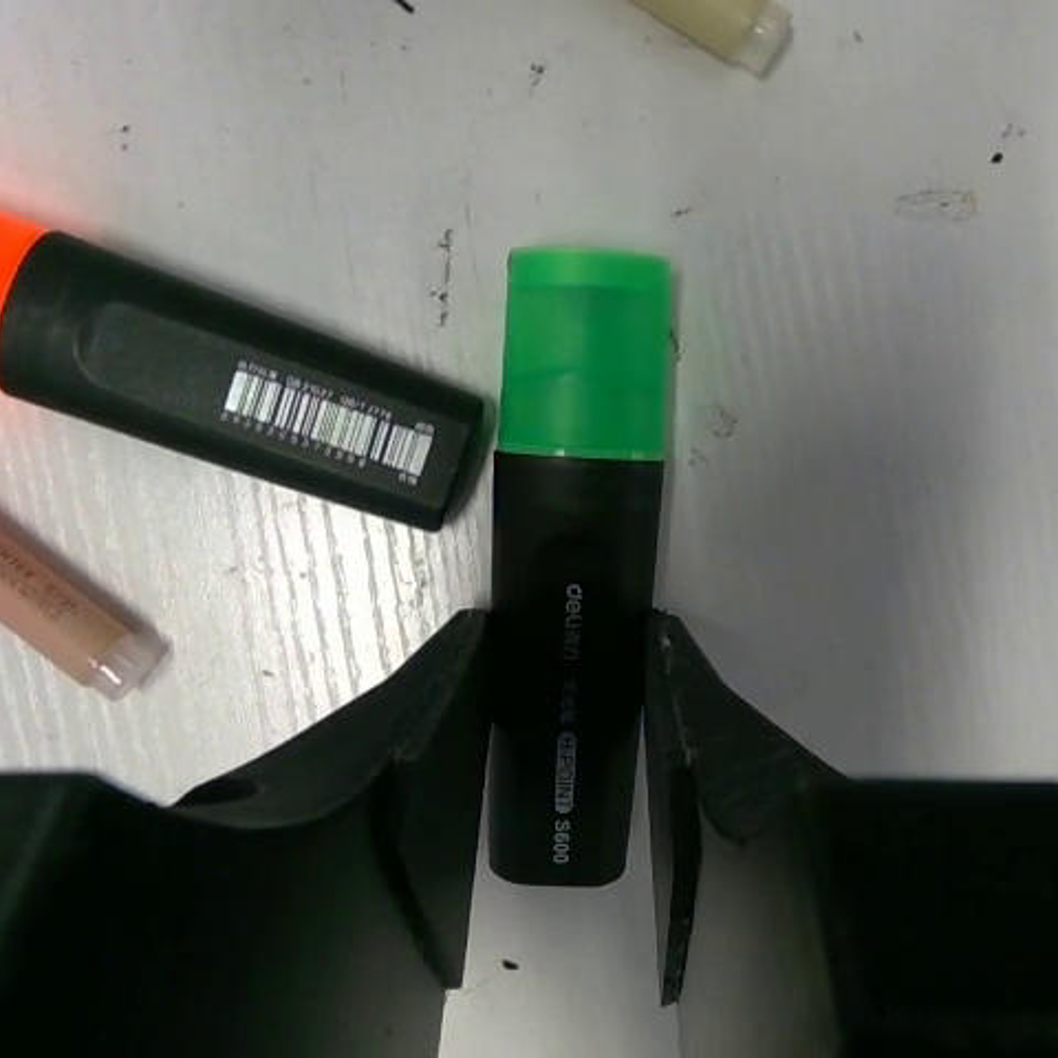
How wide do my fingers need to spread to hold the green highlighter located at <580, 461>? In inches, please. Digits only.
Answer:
1.0
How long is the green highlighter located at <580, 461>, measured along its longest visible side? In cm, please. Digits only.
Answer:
10.3
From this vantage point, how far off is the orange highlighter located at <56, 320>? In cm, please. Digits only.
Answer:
13.1
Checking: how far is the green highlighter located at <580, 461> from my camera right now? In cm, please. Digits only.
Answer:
13.3
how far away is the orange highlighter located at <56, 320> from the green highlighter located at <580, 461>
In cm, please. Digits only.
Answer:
8.3
